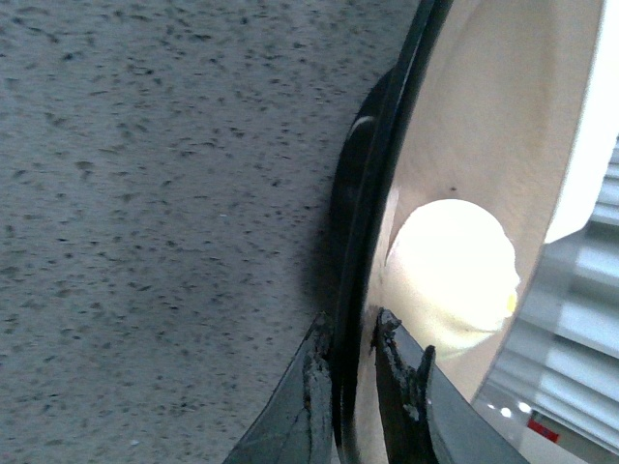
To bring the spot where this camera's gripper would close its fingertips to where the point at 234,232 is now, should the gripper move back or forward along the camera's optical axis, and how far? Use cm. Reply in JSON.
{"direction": "forward", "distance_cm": 1.9}

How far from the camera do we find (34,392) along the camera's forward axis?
9.5cm

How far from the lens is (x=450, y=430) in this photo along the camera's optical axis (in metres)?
0.061

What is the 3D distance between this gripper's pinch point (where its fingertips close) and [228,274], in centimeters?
4.2

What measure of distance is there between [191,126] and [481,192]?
0.135 metres

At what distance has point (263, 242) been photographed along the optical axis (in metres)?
0.128

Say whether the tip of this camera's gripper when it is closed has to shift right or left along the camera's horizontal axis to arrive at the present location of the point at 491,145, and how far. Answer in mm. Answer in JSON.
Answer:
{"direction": "right", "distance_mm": 72}

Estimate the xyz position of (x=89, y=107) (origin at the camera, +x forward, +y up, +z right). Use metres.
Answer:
(0.085, 0.029, -0.049)

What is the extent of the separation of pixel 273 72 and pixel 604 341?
0.654 metres

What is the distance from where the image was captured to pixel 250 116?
11.2 centimetres

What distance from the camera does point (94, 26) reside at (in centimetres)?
8.2

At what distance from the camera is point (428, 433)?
0.199 feet

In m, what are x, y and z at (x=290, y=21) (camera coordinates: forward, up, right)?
(0.112, 0.063, -0.006)

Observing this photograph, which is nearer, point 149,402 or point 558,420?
point 149,402

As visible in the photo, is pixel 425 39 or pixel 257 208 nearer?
pixel 425 39

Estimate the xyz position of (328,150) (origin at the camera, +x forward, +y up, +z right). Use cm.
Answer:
(13.5, 3.0, 0.6)

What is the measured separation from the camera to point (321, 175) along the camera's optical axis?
0.136m

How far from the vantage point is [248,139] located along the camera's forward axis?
0.371 ft

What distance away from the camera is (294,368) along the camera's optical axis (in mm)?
75

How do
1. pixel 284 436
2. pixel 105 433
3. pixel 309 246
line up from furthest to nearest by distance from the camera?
pixel 309 246
pixel 105 433
pixel 284 436

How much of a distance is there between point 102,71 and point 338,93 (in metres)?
0.073

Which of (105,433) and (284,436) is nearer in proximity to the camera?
(284,436)

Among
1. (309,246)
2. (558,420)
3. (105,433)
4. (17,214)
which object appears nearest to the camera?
(17,214)

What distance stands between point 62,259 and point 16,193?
0.70 inches

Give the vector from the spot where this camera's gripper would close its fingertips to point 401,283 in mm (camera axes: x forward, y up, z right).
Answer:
(25, 7, 22)

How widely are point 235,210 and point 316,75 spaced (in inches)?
1.98

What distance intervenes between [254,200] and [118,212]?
1.57 inches
